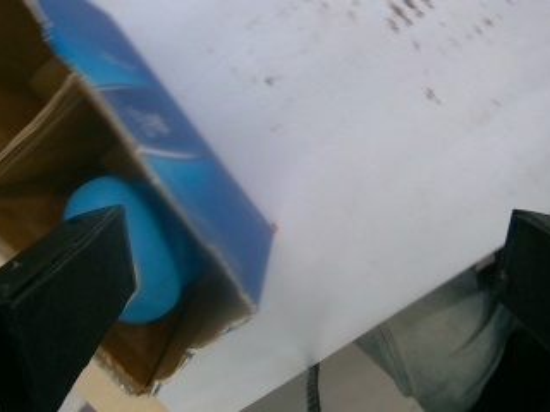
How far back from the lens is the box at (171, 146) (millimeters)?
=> Depth: 238 mm.
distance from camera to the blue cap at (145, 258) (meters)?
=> It's about 0.201 m away.
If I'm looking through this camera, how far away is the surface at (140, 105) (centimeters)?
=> Somewhere near 23.3 cm.
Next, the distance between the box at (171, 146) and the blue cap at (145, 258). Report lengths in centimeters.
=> Looks like 7.6 cm.
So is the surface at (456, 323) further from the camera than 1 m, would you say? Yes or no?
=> no
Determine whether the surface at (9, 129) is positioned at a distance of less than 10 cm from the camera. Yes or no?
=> no
